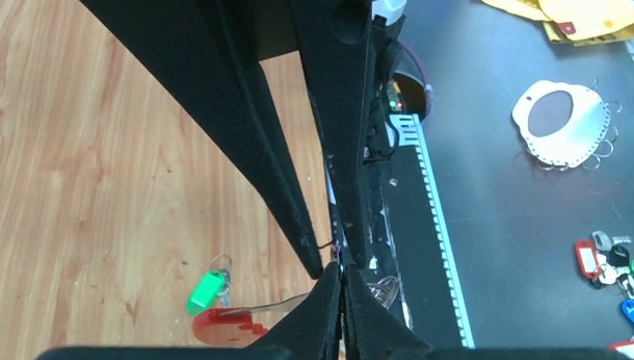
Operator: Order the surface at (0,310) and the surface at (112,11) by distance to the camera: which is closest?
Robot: surface at (112,11)
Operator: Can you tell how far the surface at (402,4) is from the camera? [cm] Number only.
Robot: 43.9
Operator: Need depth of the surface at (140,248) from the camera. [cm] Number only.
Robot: 46.9
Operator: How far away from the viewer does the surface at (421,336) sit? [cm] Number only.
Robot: 43.8
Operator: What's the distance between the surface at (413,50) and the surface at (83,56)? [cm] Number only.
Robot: 43.8
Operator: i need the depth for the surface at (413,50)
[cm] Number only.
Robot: 65.2
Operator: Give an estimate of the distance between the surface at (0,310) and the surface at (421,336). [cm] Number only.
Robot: 40.4
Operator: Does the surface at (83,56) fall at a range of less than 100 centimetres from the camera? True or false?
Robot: true
